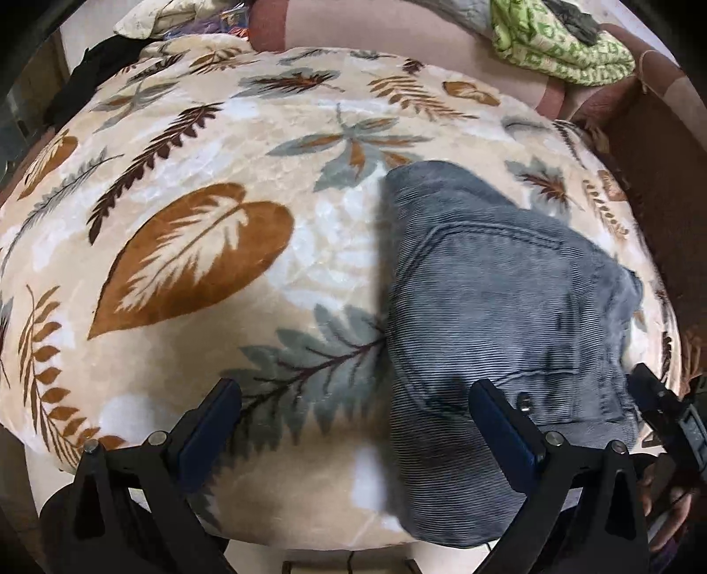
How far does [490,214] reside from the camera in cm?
14.4

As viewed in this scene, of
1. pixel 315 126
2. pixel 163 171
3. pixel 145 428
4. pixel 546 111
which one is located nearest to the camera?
pixel 145 428

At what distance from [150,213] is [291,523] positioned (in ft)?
0.792

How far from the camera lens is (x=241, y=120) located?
0.745 ft

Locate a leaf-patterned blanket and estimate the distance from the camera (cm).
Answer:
(212, 247), 16.3 cm

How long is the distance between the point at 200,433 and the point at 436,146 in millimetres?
319

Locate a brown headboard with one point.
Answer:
[653, 176]

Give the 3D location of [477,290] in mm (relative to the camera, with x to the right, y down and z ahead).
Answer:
(66, -7, 131)

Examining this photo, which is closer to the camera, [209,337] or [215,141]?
[209,337]

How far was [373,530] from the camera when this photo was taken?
0.399 ft

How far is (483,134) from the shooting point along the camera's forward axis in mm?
289

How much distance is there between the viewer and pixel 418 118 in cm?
27.4

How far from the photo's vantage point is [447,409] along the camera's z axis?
115 mm

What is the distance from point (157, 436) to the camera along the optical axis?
0.208 ft

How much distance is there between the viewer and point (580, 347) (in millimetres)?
122

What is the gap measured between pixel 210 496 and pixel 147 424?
0.056m

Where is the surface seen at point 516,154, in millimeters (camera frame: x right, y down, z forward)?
(231, -211, 287)

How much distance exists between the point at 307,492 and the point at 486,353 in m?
0.122

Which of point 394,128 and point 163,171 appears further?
point 394,128
